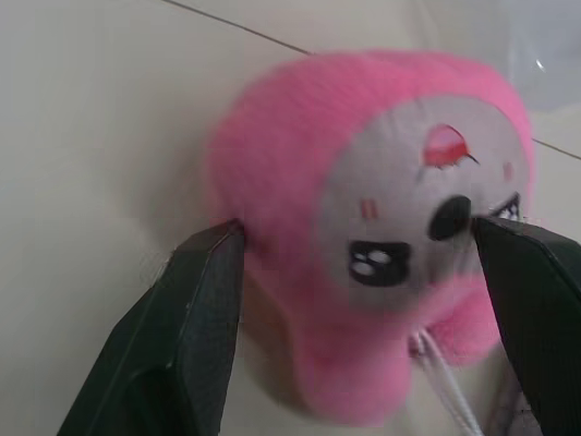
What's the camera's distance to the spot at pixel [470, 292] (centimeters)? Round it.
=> 11 centimeters
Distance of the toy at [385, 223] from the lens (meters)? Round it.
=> 0.09 meters
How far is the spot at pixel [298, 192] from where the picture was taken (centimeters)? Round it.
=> 9 centimeters
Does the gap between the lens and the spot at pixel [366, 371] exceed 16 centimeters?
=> no
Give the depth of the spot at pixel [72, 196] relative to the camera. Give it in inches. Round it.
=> 4 inches
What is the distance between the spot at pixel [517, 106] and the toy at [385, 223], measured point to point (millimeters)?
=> 53 millimeters
